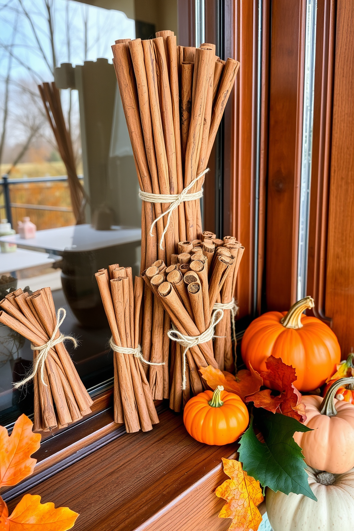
What's the physical length of the small cinnamon stick bundle near [127, 349] in centimeters? Reply in plain English. Answer: The maximum extent of the small cinnamon stick bundle near [127, 349] is roughly 17.6 cm.
How far into the scene is the large orange pumpkin near [293, 344], counting from the camera in centimeters? Reply in plain English. Answer: From the lens, the large orange pumpkin near [293, 344] is about 65.6 cm away.
What's the actual width across the large orange pumpkin near [293, 344] in centimeters? Reply in plain English. Answer: Measured across, the large orange pumpkin near [293, 344] comes to 12.0 cm.
How big is the jute twine wrap near [46, 350] along its longest side in centimeters? Reply in plain English. Answer: The estimate for the length of the jute twine wrap near [46, 350] is 8.7 cm.
